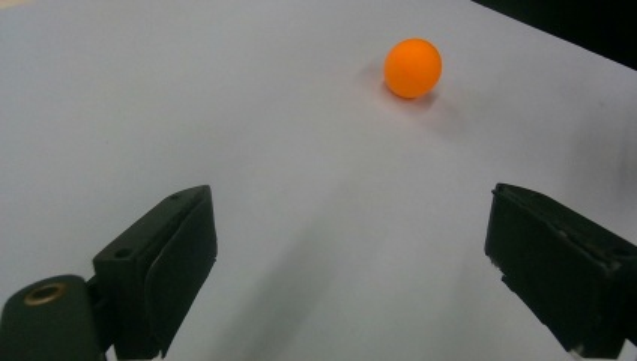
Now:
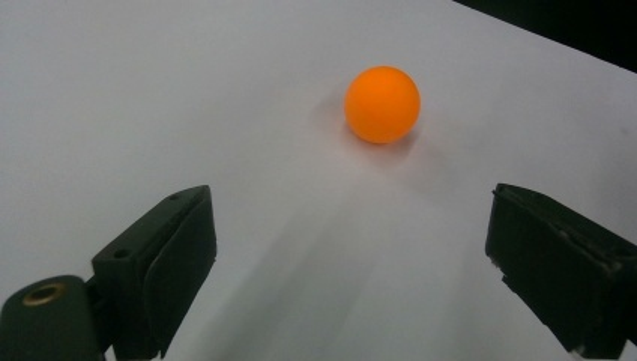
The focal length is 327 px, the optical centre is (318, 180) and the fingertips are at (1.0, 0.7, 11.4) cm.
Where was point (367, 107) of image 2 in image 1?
[402, 68]
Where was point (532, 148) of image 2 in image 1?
[527, 111]
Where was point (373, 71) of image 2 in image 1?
[408, 41]
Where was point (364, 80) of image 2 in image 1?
[401, 48]
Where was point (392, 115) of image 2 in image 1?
[421, 74]
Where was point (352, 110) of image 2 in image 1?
[389, 71]
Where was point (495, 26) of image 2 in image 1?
[504, 21]
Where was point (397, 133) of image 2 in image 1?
[424, 89]
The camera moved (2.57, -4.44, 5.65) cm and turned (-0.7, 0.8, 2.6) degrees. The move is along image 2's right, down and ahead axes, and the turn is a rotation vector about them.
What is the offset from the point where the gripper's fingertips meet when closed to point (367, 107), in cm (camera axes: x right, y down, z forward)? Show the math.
In image 1: (402, 68)
Lens distortion: small
Without the rotation = (402, 68) rotated by (0.7, -0.8, -2.6) degrees = (392, 60)
Shift in y = 60 − 107 = -47 px
Pixels from centre = 60 − 180 = -120 px
Depth = (focal length × move down − pixels from centre × move ahead) ÷ shift = (327 × (-4.44) − (-120) × 5.65) ÷ (-47) = (-1451.88 − (-678)) ÷ (-47) = -773.88 ÷ (-47) = 16.5 cm
Right of the camera = (x − centre x) × depth ÷ focal length = (367 − 318) × 16.5 ÷ 327 = 2.5 cm
Down from the camera = (y − centre y) × depth ÷ focal length = (107 − 180) × 16.5 ÷ 327 = -3.7 cm
From the fingertips = (right, down, depth) − fingertips = (2.5, -3.7, 16.5) − (1.0, 0.7, 11.4) = (1.5, -4.4, 5.1) cm
If I closed now, would that point be between the fingertips? no
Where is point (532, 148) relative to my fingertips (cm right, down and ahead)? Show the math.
In image 1: (527, 111)
Lens distortion: small
Without the rotation = (527, 111) rotated by (0.7, -0.8, -2.6) degrees = (518, 98)
Shift in y = 98 − 148 = -50 px
Pixels from centre = 98 − 180 = -82 px
Depth = (focal length × move down − pixels from centre × move ahead) ÷ shift = (327 × (-4.44) − (-82) × 5.65) ÷ (-50) = (-1451.88 − (-463.3)) ÷ (-50) = -988.58 ÷ (-50) = 19.8 cm
Right of the camera = (x − centre x) × depth ÷ focal length = (532 − 318) × 19.8 ÷ 327 = 13.0 cm
Down from the camera = (y − centre y) × depth ÷ focal length = (148 − 180) × 19.8 ÷ 327 = -1.9 cm
From the fingertips = (right, down, depth) − fingertips = (13.0, -1.9, 19.8) − (1.0, 0.7, 11.4) = (12.0, -2.6, 8.4) cm
If I closed now, would that point be between the fingertips? no
